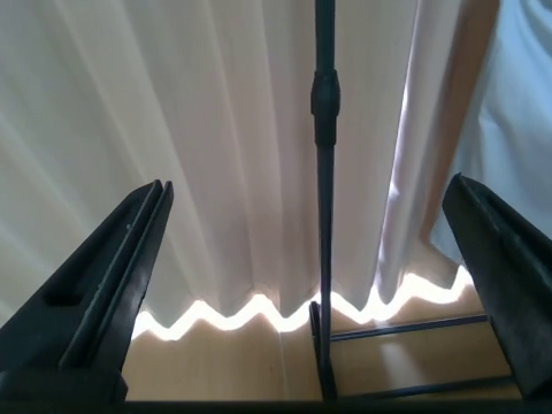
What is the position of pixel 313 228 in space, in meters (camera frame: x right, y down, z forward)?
(0.083, 0.047, 0.839)

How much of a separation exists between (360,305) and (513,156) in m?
0.639

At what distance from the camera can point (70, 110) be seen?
56.8cm

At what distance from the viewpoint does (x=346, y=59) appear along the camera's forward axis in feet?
1.874

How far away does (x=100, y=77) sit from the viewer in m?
0.541

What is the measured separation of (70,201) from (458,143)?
68.5 cm

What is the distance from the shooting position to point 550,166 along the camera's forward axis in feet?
1.637

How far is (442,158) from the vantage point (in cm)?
67.6

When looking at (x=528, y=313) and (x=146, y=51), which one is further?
(x=146, y=51)

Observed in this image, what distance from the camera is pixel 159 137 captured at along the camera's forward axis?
0.627m

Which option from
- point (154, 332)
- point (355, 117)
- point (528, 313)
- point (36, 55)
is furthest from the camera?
point (154, 332)

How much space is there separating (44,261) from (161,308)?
1.043 ft

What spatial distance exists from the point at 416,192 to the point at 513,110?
26.6 cm

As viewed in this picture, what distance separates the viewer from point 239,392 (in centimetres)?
95.4

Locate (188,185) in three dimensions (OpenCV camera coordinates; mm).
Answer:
(-166, -40, 707)

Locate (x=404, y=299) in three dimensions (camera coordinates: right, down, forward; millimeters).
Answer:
(370, 268, 1078)

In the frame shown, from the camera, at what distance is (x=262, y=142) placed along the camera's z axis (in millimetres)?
648

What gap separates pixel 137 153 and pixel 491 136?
1.833 ft

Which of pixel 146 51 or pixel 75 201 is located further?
pixel 75 201

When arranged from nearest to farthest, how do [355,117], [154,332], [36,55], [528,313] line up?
[528,313] < [36,55] < [355,117] < [154,332]

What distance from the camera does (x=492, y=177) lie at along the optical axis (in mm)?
555

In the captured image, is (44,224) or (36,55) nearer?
(36,55)

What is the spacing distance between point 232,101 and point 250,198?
211mm
